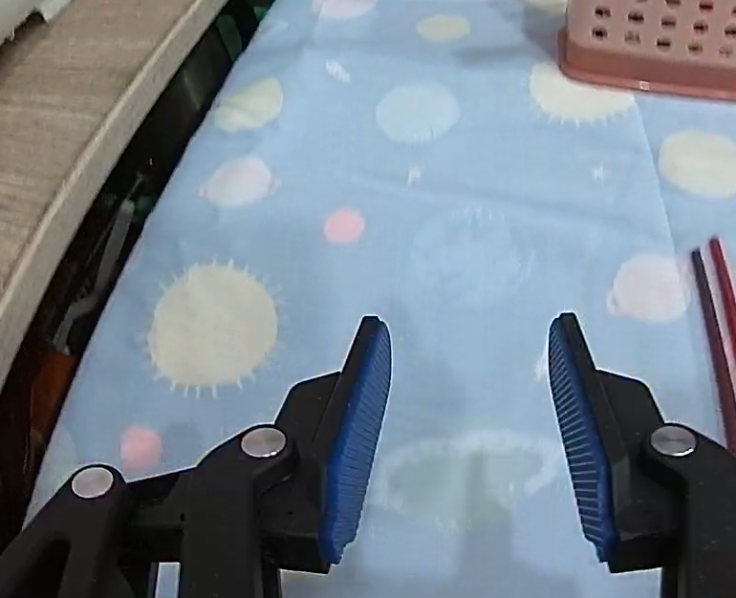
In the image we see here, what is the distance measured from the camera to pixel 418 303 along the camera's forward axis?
253 millimetres

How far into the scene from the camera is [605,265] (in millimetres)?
248

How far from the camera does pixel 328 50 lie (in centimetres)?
35.4

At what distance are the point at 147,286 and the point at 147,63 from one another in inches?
4.35

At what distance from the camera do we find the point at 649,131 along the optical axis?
28.3cm

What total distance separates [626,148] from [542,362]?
0.434ft

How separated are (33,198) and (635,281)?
0.878 ft

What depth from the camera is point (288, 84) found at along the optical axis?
0.340m

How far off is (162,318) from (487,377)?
0.490 feet

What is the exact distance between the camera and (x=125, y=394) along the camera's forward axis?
0.248m

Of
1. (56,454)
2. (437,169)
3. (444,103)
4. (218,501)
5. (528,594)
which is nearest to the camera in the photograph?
(218,501)

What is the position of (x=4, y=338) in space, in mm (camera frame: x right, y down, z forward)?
(-143, 23, 199)

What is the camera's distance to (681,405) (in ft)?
0.689

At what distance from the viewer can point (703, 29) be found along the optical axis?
0.853 feet

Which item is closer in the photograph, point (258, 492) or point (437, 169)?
point (258, 492)

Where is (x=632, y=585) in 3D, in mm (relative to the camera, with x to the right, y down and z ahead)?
(88, 109, 181)

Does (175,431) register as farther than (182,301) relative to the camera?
No

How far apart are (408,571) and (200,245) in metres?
0.179

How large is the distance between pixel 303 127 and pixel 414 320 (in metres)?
0.137

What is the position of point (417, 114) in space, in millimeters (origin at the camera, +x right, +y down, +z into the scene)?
(26, -102, 312)

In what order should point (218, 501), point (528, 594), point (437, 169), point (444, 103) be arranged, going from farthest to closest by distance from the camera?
1. point (444, 103)
2. point (437, 169)
3. point (528, 594)
4. point (218, 501)

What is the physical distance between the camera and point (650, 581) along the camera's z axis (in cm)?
18.0

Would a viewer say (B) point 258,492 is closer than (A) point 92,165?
Yes
